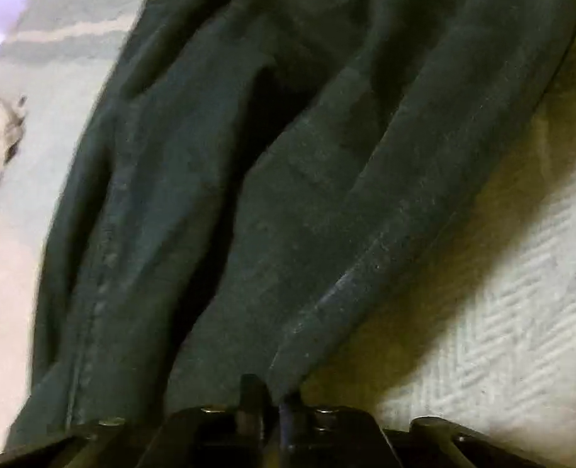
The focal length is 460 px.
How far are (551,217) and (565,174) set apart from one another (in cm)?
1.9

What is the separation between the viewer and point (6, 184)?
0.502 metres

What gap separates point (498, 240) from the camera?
157 millimetres

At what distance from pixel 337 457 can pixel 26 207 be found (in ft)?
1.521

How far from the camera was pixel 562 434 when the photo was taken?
0.384 ft

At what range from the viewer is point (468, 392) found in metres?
0.141

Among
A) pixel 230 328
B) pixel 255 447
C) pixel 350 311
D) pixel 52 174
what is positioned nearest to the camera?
pixel 255 447

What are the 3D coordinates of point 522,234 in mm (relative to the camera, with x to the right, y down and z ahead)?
(84, -1, 152)

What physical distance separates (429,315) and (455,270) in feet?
0.062

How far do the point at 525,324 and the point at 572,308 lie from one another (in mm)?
17

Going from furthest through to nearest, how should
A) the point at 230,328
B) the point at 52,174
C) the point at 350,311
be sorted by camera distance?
the point at 52,174 → the point at 230,328 → the point at 350,311

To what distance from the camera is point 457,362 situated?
149 millimetres

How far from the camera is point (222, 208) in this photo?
21.5 centimetres

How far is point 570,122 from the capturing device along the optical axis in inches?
6.15

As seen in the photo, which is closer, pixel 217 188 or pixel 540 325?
pixel 540 325

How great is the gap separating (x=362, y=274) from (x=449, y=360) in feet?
0.172

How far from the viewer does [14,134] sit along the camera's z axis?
0.534m

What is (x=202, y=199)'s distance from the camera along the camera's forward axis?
21.6cm

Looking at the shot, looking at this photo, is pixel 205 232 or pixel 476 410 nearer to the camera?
pixel 476 410

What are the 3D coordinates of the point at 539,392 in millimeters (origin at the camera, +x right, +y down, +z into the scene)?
(81, 48, 127)

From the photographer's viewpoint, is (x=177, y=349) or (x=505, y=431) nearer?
(x=505, y=431)

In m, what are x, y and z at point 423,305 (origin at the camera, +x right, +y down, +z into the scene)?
(0.049, 0.025, 0.164)

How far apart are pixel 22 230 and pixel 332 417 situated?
0.435m
